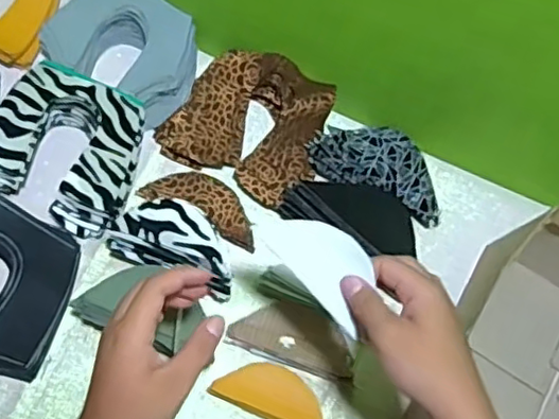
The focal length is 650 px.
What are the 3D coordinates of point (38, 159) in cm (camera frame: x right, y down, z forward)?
(-25.1, -5.3, 65.3)

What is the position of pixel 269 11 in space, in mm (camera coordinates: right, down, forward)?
(-15, -195, 678)

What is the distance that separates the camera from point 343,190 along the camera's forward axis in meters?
0.686

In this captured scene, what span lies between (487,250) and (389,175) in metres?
0.123

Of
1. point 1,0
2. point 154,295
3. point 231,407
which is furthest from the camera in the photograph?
point 1,0

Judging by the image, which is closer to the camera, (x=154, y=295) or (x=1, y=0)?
(x=154, y=295)

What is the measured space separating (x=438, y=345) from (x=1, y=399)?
0.383 meters

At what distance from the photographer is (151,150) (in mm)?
685

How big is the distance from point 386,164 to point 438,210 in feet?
0.230

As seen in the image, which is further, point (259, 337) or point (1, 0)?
point (1, 0)

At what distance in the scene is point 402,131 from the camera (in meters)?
0.720

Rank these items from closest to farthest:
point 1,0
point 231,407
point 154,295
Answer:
point 154,295 < point 231,407 < point 1,0

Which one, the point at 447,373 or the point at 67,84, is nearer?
the point at 447,373

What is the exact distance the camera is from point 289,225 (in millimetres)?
661

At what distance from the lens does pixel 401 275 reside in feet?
1.477

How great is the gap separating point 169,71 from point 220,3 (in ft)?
0.285

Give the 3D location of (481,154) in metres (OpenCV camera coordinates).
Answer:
(0.191, -0.051, 0.698)

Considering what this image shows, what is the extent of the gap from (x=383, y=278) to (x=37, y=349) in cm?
32.0

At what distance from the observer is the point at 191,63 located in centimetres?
70.0

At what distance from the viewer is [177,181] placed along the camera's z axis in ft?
2.142

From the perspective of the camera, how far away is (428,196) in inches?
27.75

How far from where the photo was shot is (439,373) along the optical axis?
416 millimetres

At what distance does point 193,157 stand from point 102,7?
0.625ft
